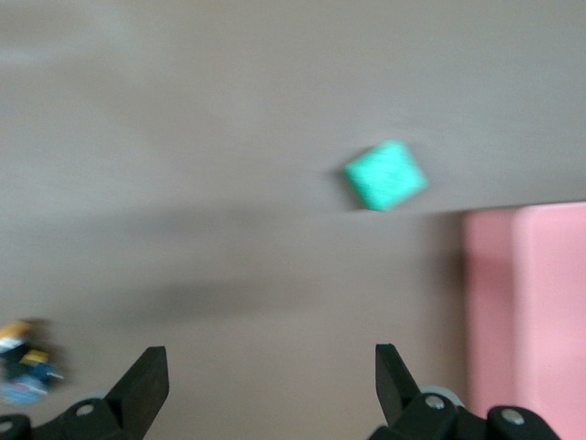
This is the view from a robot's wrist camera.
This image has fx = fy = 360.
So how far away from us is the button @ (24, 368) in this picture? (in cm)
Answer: 35.9 cm
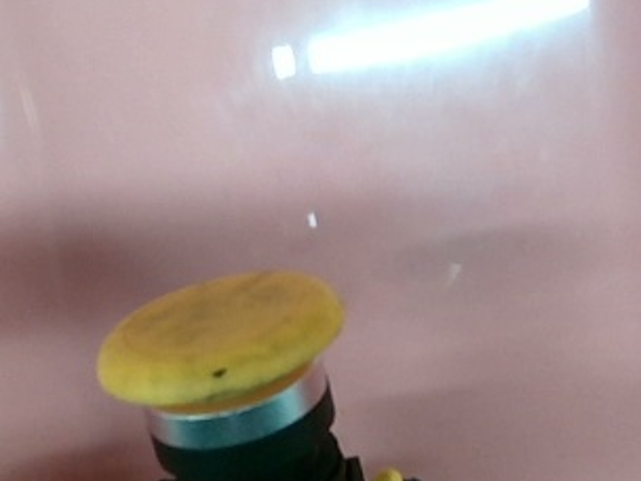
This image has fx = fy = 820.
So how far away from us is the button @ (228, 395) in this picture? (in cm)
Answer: 12.5 cm
